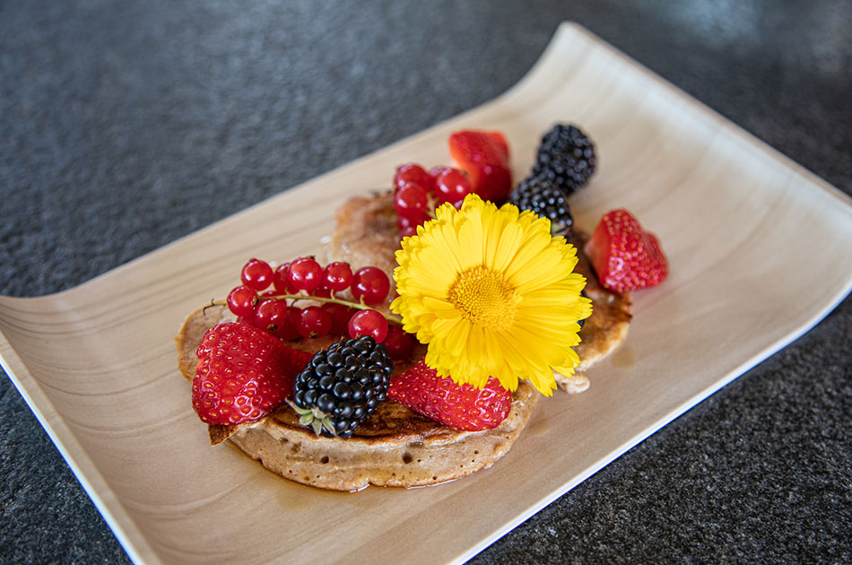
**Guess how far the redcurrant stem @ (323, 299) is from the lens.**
12 inches

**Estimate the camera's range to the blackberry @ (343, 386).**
11 inches

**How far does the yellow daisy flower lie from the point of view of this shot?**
11 inches

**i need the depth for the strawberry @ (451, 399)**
11 inches

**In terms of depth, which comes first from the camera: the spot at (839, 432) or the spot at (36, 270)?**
the spot at (839, 432)

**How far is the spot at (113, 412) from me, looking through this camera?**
12 inches

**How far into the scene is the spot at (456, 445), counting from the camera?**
12 inches

